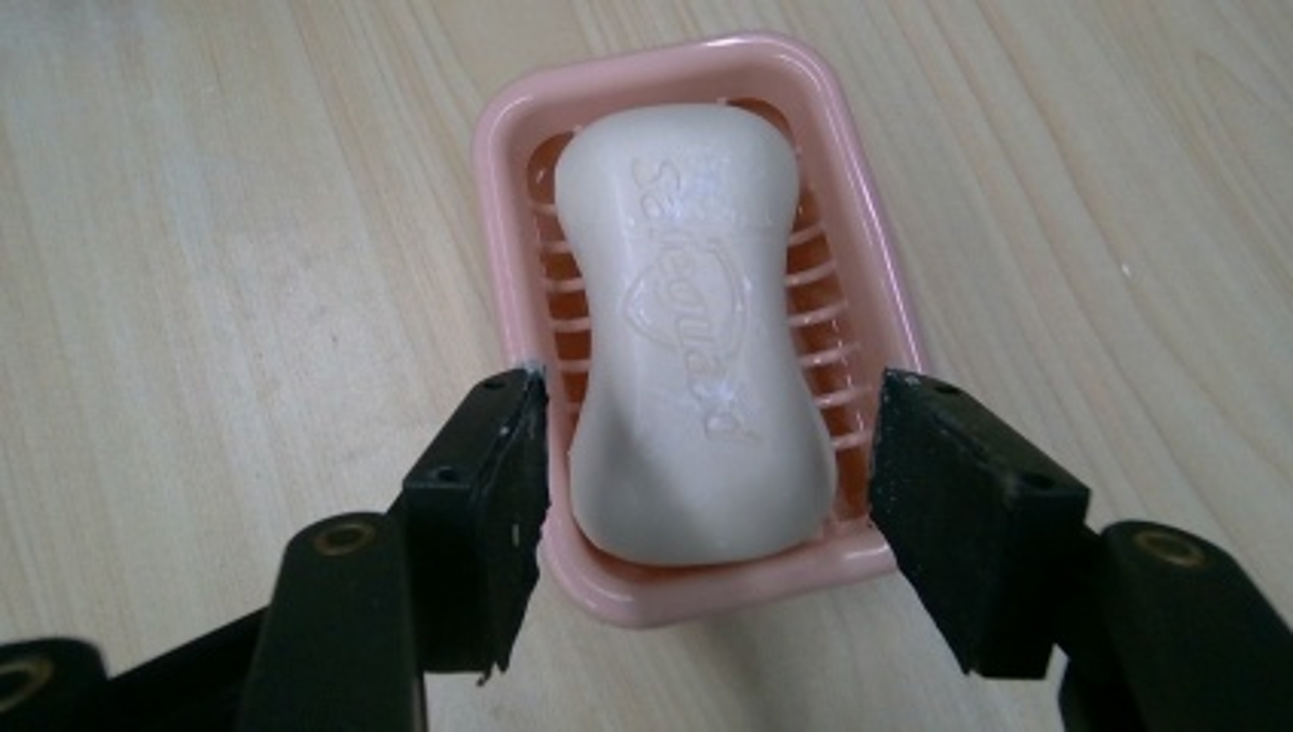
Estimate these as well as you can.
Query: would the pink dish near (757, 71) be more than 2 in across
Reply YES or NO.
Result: YES
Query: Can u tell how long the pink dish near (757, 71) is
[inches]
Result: Around 5 in
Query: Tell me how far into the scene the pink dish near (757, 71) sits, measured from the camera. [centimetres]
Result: Around 15 cm
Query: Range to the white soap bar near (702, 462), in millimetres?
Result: Around 118 mm
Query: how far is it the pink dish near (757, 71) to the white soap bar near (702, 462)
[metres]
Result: Around 0.09 m
